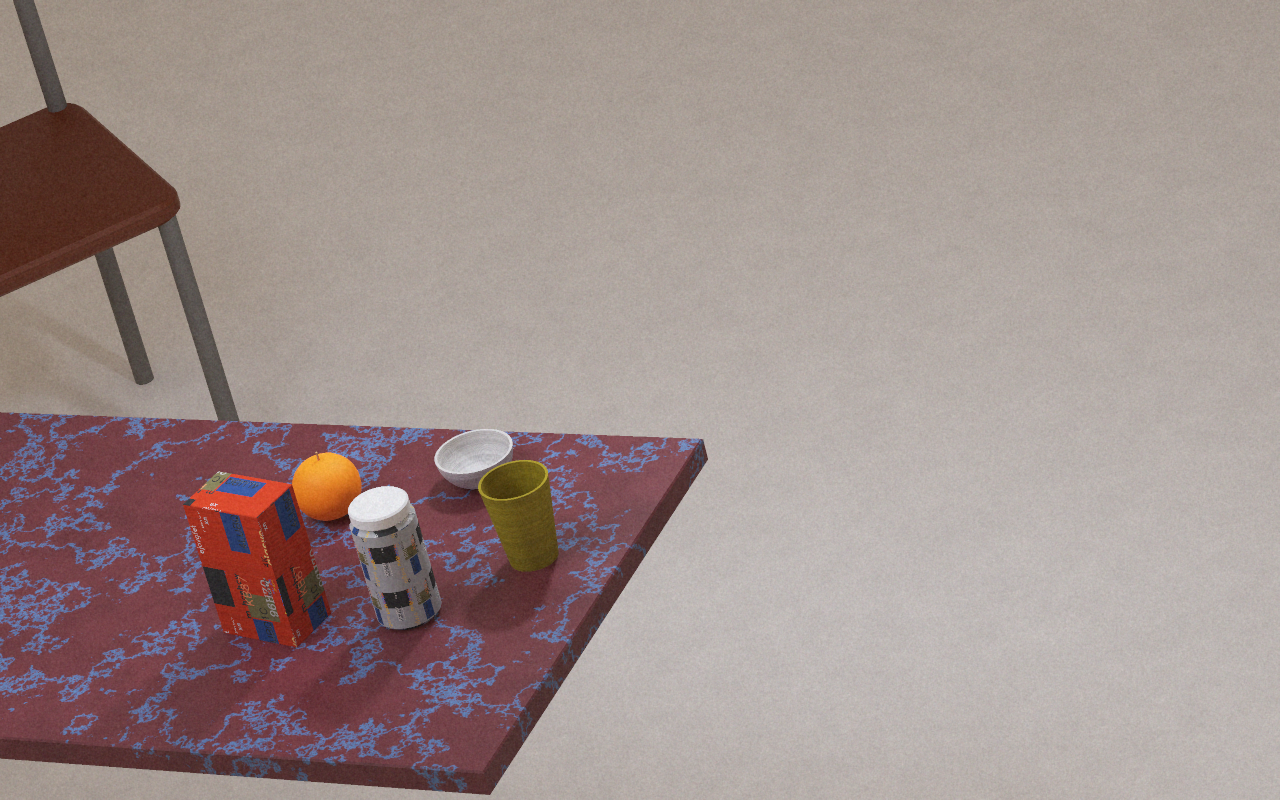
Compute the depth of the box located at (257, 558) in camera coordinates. Roughly 500 cm from the viewpoint.
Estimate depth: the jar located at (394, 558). Somewhere near 498 cm.
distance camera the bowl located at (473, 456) Estimated at 527 cm.
